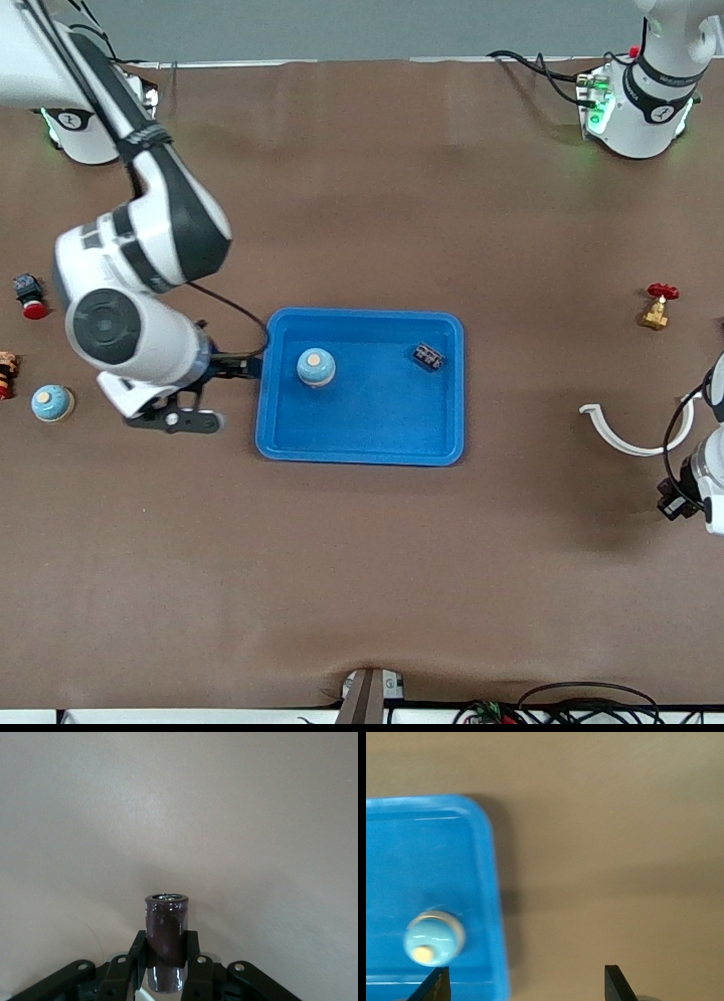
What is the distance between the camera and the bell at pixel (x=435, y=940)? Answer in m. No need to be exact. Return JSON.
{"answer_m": 0.28}
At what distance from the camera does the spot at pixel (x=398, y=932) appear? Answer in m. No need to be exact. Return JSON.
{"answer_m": 0.32}
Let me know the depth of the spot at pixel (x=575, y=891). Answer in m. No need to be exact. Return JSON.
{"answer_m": 0.30}
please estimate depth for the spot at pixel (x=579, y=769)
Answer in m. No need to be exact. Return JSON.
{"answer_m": 0.26}
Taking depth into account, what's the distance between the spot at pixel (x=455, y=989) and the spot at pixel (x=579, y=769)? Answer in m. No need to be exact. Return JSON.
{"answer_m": 0.31}
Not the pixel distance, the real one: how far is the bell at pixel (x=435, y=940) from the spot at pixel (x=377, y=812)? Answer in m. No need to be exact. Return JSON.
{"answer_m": 0.14}
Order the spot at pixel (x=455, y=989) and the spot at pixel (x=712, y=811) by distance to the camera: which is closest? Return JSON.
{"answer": "spot at pixel (x=712, y=811)"}
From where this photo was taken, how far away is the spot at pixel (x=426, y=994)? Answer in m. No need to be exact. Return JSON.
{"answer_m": 0.12}
